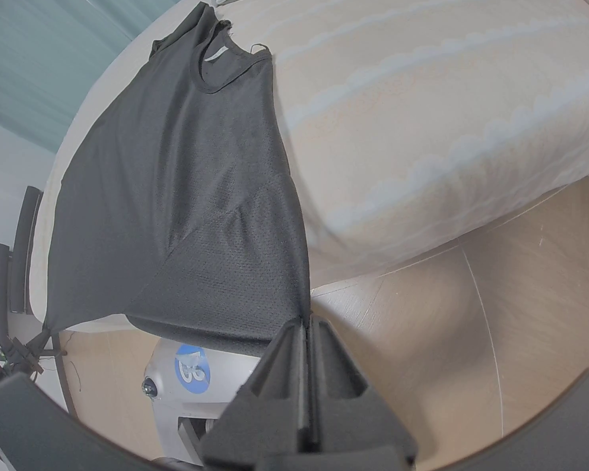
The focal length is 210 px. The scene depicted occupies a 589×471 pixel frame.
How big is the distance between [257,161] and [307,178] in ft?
0.117

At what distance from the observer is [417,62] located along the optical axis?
0.322ft

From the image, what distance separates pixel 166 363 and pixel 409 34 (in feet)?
1.932

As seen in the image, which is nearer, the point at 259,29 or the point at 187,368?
the point at 259,29

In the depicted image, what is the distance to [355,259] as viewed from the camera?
146 millimetres

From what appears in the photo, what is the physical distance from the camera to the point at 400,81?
0.101 metres

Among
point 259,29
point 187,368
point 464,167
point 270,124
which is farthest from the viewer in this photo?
point 187,368

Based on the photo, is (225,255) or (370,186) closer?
(370,186)

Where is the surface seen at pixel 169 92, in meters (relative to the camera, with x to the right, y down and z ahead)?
(-0.154, -0.167, 0.189)

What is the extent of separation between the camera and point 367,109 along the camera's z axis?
108 mm

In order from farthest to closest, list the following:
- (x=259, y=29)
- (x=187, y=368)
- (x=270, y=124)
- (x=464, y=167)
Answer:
(x=187, y=368) > (x=259, y=29) > (x=270, y=124) > (x=464, y=167)

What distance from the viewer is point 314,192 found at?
11.8cm

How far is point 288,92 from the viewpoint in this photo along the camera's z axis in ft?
0.433

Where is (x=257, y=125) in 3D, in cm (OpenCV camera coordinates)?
(-2.6, -7.6, 13.1)

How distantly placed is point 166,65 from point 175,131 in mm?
180

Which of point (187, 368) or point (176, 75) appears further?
point (187, 368)

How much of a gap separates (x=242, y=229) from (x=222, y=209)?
0.025m

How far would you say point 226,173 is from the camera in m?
0.141

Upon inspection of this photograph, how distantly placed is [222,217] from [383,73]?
0.491 feet

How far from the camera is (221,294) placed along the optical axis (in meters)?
0.133

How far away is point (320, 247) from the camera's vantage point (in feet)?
0.439

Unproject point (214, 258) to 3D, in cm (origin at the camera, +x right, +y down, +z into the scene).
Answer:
(-5.5, 1.6, 13.8)

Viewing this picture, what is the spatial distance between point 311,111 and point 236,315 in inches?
5.55
